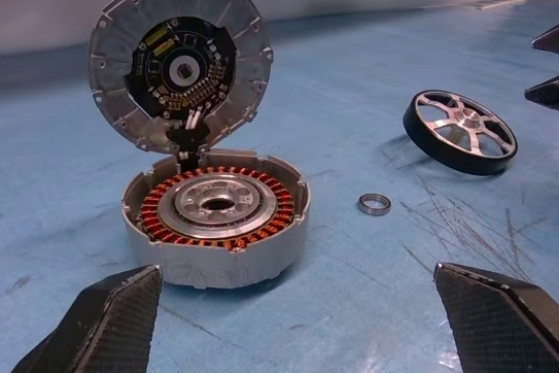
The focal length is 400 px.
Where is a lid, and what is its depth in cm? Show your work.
Pixel: (170, 56)
Opposite edges: (90, 73), (269, 73)
Apparent size = 269 − 90 = 179 px
Real size ≈ 9.0 cm
Distance from the camera = focal length × real size ÷ apparent size = 400 × 9.0 ÷ 179 = 20.1 cm
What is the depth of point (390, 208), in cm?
23.9
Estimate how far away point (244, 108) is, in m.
0.226
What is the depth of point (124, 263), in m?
0.199
